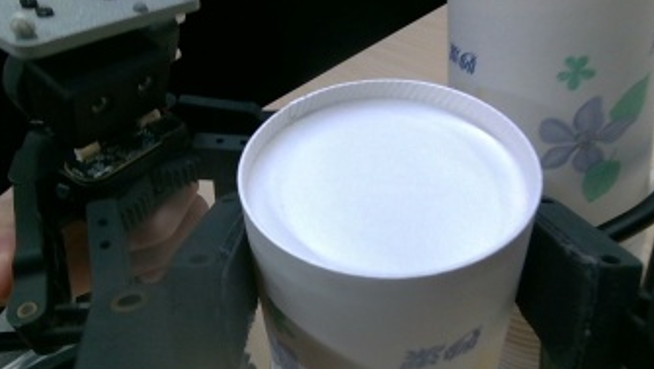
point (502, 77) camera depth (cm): 11
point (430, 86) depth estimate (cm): 9
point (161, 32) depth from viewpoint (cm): 15
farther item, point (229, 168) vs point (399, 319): point (229, 168)
